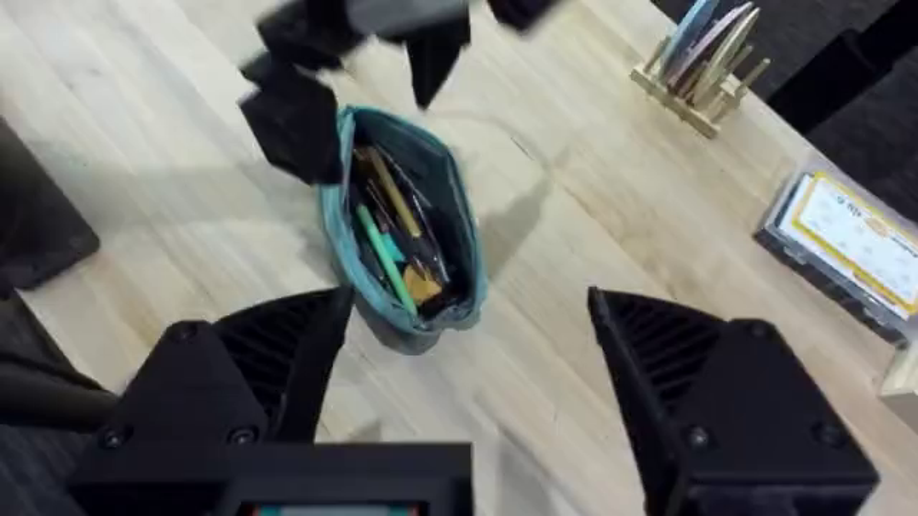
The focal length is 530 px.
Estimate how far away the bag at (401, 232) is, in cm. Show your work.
Actual span ≈ 20.4 cm
Opposite edges: (364, 107), (432, 334)
Span in the image = sqrt((432 - 364)^2 + (334 - 107)^2) = 237 px
Distance = focal length * actual span / span in the image = 530 * 20.4 / 237 = 45.6 cm
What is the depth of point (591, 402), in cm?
49.0
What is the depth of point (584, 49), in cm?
65.3
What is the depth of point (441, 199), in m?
0.47
